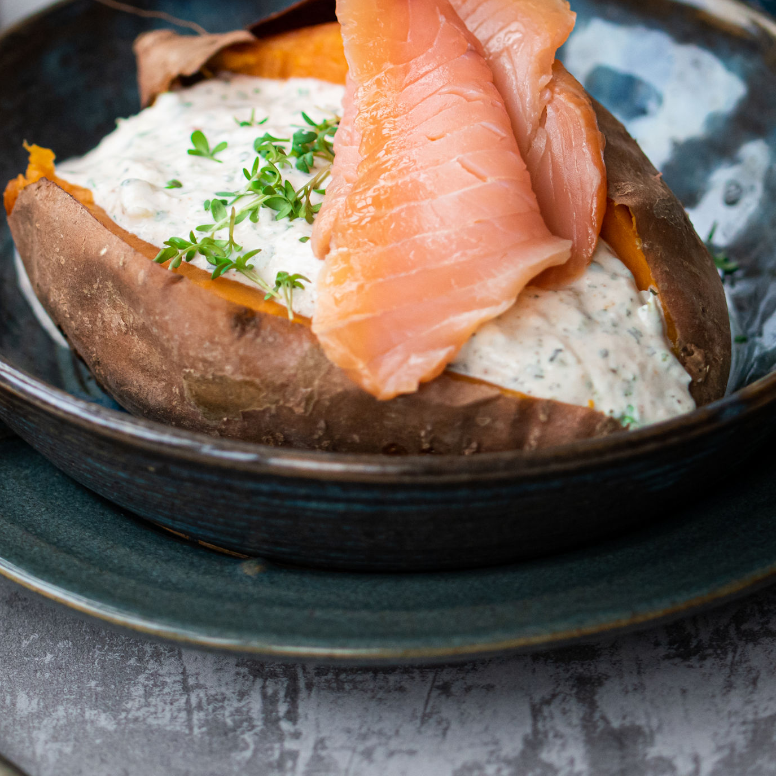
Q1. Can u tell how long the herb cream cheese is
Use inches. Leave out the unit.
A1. 5.0

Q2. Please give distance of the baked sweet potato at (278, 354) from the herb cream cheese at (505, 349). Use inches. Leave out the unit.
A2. 1.7

